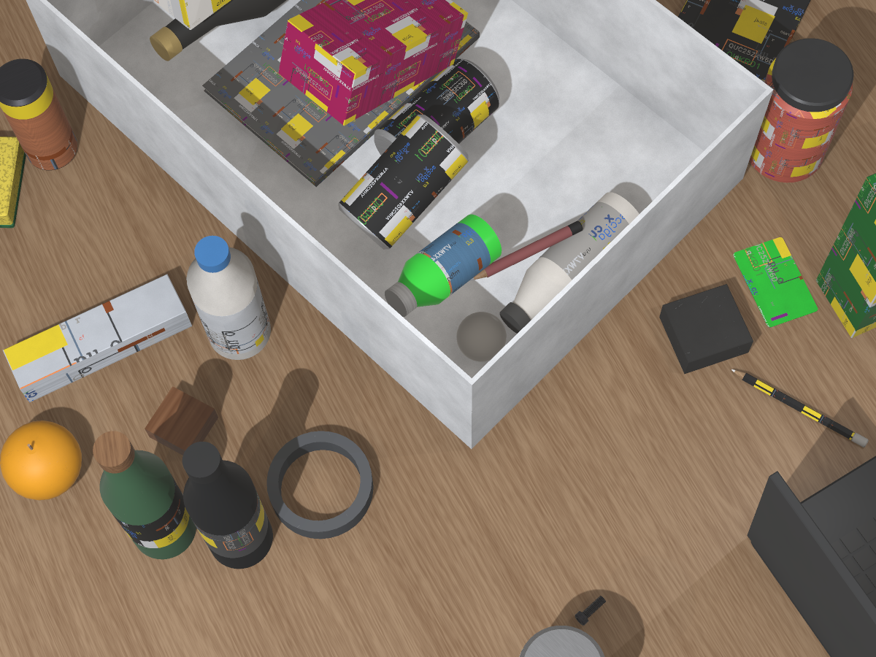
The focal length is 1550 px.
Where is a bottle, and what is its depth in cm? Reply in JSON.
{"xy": [225, 507], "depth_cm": 127.9}
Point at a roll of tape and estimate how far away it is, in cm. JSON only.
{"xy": [304, 447], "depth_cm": 145.0}
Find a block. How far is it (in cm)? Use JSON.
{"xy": [181, 421], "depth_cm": 145.4}
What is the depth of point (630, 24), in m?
1.51
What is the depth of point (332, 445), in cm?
145.0
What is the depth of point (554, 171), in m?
1.58
